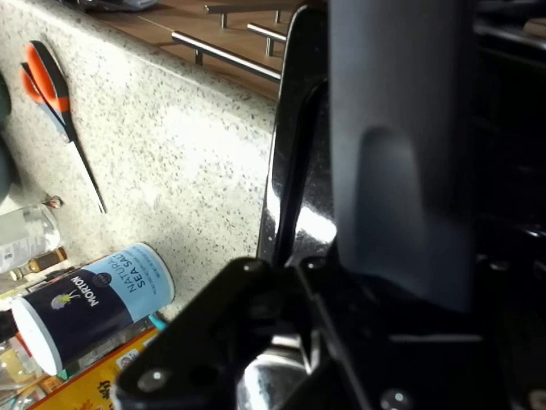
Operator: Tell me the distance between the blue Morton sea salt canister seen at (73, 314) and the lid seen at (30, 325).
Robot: About 40 millimetres.
